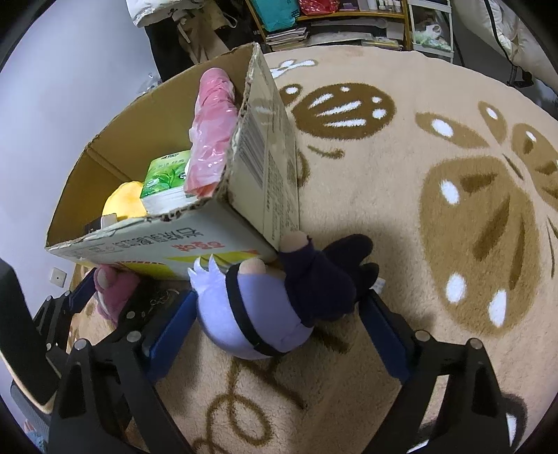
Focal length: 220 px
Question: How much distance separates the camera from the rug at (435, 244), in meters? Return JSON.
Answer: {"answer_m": 0.125}

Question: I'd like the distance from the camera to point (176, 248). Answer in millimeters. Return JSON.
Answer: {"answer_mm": 89}

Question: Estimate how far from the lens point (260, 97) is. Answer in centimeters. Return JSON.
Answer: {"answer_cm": 9.5}

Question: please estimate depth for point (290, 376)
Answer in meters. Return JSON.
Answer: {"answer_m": 0.123}

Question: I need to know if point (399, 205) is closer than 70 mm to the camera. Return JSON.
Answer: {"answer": false}

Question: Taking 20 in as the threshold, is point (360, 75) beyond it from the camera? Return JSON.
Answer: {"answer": false}

